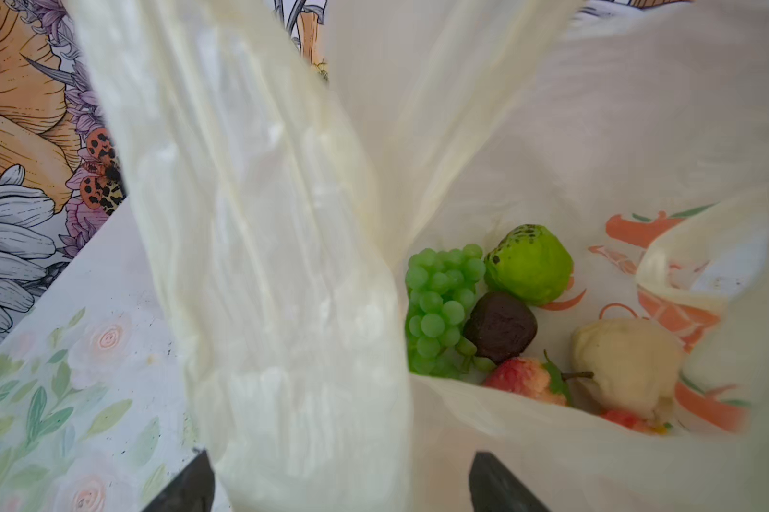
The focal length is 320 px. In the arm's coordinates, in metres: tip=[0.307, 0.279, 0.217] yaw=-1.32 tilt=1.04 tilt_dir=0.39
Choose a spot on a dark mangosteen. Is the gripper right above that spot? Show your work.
Dark mangosteen: pixel (500, 325)
Where the gripper would land: (398, 491)
Error right in the image: about 0.102 m
Error up in the image: about 0.111 m
Image right, in the arm's axes = (cos(yaw), sin(yaw)) = (cos(-1.32), sin(-1.32)) = (0.248, -0.969)
Image up, in the arm's axes = (-sin(yaw), cos(yaw)) = (0.969, 0.248)
Move = error right * image right + error up * image up = 0.102 * (0.248, -0.969) + 0.111 * (0.969, 0.248) = (0.133, -0.071) m
Goal = tip + move = (0.307, 0.279) + (0.133, -0.071) = (0.440, 0.208) m
Length of the move = sqrt(0.133^2 + (-0.071)^2) = 0.151 m
Lined up (within 0.02 m)? 0.151 >= 0.02, so no
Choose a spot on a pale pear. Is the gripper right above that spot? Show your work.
Pale pear: pixel (624, 366)
Where the gripper would land: (398, 491)
Error right in the image: about 0.178 m
Error up in the image: about 0.072 m
Image right, in the arm's axes = (cos(yaw), sin(yaw)) = (cos(-1.32), sin(-1.32)) = (0.248, -0.969)
Image up, in the arm's axes = (-sin(yaw), cos(yaw)) = (0.969, 0.248)
Move = error right * image right + error up * image up = 0.178 * (0.248, -0.969) + 0.072 * (0.969, 0.248) = (0.114, -0.155) m
Goal = tip + move = (0.307, 0.279) + (0.114, -0.155) = (0.421, 0.124) m
Length of the move = sqrt(0.114^2 + (-0.155)^2) = 0.192 m
Lined up (within 0.02 m)? 0.192 >= 0.02, so no
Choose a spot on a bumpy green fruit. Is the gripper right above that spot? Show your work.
Bumpy green fruit: pixel (529, 263)
Where the gripper would land: (398, 491)
Error right in the image: about 0.139 m
Error up in the image: about 0.164 m
Image right, in the arm's axes = (cos(yaw), sin(yaw)) = (cos(-1.32), sin(-1.32)) = (0.248, -0.969)
Image up, in the arm's axes = (-sin(yaw), cos(yaw)) = (0.969, 0.248)
Move = error right * image right + error up * image up = 0.139 * (0.248, -0.969) + 0.164 * (0.969, 0.248) = (0.193, -0.094) m
Goal = tip + move = (0.307, 0.279) + (0.193, -0.094) = (0.500, 0.185) m
Length of the move = sqrt(0.193^2 + (-0.094)^2) = 0.215 m
Lined up (within 0.02 m)? 0.215 >= 0.02, so no
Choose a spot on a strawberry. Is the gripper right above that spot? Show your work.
Strawberry: pixel (523, 378)
Where the gripper would land: (398, 491)
Error right in the image: about 0.108 m
Error up in the image: about 0.068 m
Image right, in the arm's axes = (cos(yaw), sin(yaw)) = (cos(-1.32), sin(-1.32)) = (0.248, -0.969)
Image up, in the arm's axes = (-sin(yaw), cos(yaw)) = (0.969, 0.248)
Move = error right * image right + error up * image up = 0.108 * (0.248, -0.969) + 0.068 * (0.969, 0.248) = (0.093, -0.088) m
Goal = tip + move = (0.307, 0.279) + (0.093, -0.088) = (0.400, 0.191) m
Length of the move = sqrt(0.093^2 + (-0.088)^2) = 0.128 m
Lined up (within 0.02 m)? 0.128 >= 0.02, so no
